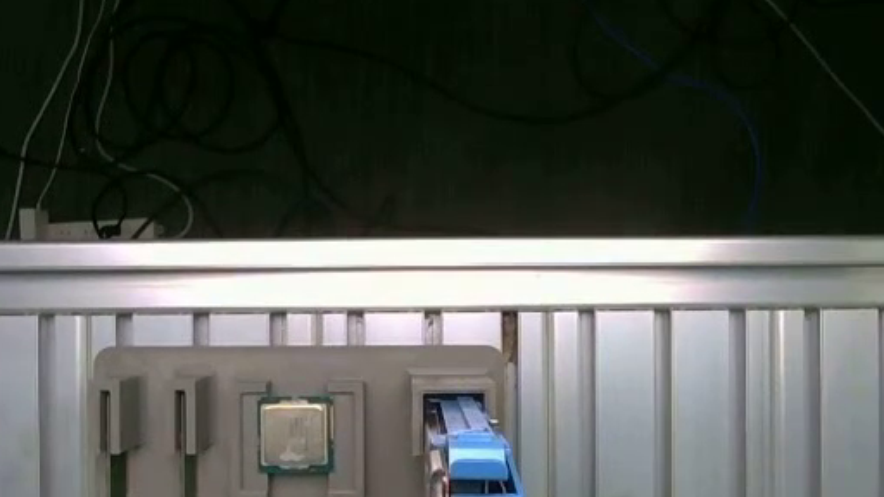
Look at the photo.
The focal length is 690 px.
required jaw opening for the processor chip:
35 millimeters.
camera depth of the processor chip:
332 millimeters.
